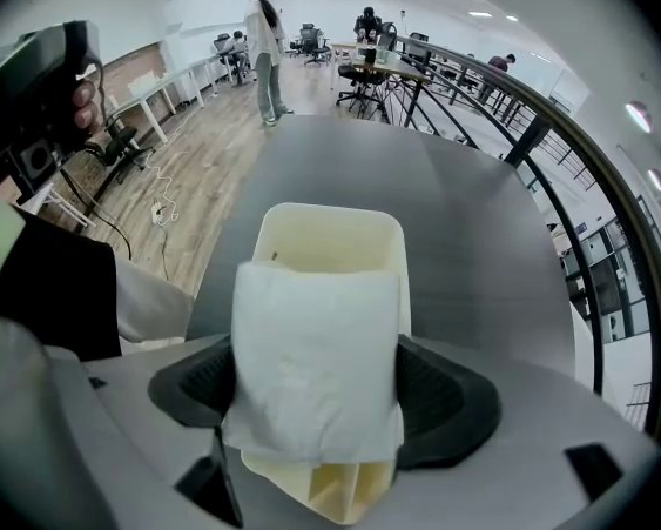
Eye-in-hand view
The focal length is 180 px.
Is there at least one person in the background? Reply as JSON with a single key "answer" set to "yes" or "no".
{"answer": "yes"}
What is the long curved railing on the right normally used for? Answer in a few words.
Stopping people from falling
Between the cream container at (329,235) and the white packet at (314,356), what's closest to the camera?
the white packet
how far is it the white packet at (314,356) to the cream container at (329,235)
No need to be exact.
14 cm
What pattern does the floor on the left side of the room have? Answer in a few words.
Wood-grain planks
